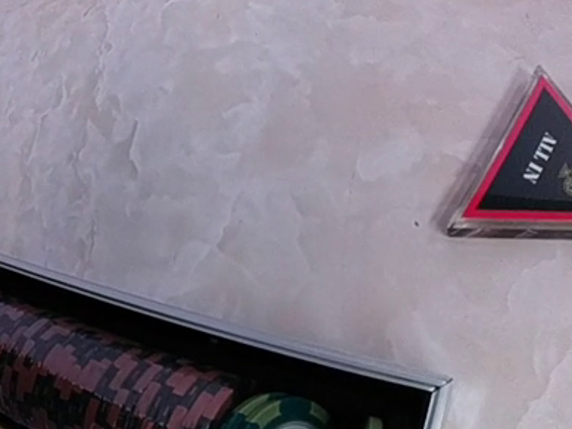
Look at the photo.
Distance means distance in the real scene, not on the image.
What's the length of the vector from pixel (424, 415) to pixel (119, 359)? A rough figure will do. It's about 79 mm.
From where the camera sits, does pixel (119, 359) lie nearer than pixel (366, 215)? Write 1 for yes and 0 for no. 1
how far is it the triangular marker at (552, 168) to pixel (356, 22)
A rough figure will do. I get 99 mm.
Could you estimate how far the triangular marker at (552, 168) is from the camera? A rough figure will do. The triangular marker at (552, 168) sits about 148 mm away.
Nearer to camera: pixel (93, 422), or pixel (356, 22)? Pretty sure it's pixel (93, 422).
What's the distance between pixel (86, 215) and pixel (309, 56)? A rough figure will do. About 111 mm, straight-line.
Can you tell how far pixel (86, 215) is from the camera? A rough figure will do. Roughly 203 mm from the viewpoint.
